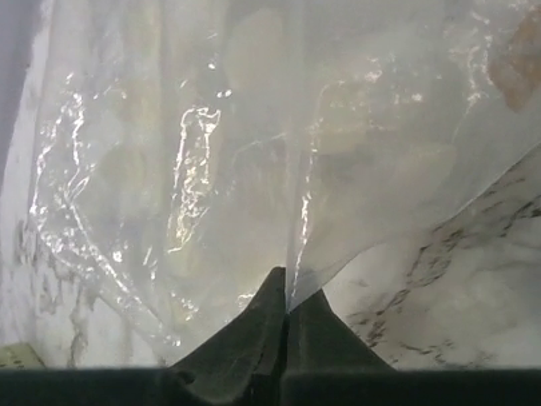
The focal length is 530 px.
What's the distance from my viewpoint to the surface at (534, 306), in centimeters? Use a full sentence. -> Measured from the camera, the surface at (534, 306) is 13.2 cm away.
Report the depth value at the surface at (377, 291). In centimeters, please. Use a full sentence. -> Measured from the camera, the surface at (377, 291) is 17.8 cm away.
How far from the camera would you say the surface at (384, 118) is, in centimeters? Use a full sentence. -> The surface at (384, 118) appears at a camera distance of 16.4 cm.
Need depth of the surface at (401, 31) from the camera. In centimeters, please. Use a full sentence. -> Along the camera's viewing axis, the surface at (401, 31) is 15.5 cm out.
